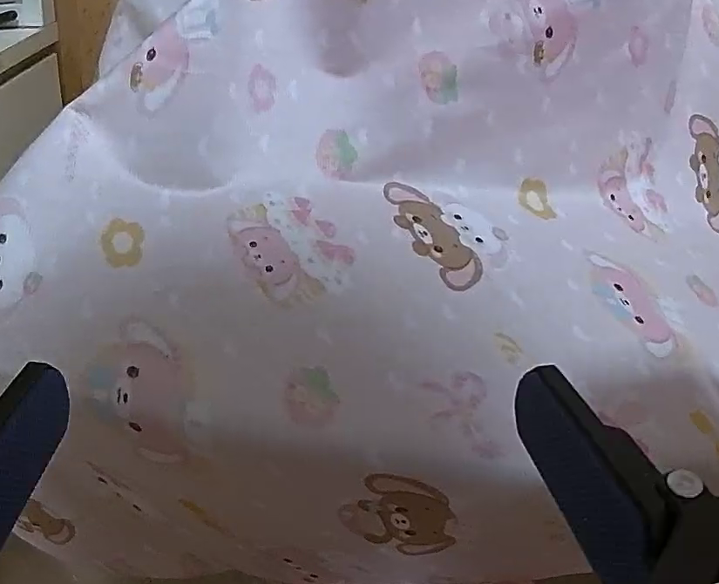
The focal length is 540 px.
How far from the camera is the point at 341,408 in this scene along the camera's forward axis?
210 millimetres

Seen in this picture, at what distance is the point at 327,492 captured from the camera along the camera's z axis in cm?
21.3

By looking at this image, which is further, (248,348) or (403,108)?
(403,108)

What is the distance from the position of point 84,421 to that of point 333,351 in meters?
0.11

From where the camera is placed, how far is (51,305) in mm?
221

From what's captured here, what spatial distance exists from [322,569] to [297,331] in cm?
15.6

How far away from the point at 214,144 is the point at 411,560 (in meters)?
0.26

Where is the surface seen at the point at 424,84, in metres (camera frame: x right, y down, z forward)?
(0.043, -0.126, 0.311)

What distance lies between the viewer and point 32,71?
489mm

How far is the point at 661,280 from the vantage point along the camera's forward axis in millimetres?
307

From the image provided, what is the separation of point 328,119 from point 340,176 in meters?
0.04

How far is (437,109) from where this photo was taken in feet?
1.04

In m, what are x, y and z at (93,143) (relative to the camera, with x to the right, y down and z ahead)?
(-0.152, -0.083, 0.272)

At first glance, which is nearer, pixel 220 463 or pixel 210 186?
pixel 220 463

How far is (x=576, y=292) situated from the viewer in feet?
0.94

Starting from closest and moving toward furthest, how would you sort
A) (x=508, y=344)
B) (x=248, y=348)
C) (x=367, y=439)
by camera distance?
(x=367, y=439), (x=248, y=348), (x=508, y=344)

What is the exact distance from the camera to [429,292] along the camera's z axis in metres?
0.27

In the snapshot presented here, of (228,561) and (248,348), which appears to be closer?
(248,348)

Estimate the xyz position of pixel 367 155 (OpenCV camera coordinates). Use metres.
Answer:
(0.006, -0.086, 0.334)

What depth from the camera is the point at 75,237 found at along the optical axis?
9.90 inches

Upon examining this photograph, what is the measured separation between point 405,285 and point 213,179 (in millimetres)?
130

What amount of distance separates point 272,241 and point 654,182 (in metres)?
0.30

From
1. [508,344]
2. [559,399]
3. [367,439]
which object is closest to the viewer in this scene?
[559,399]
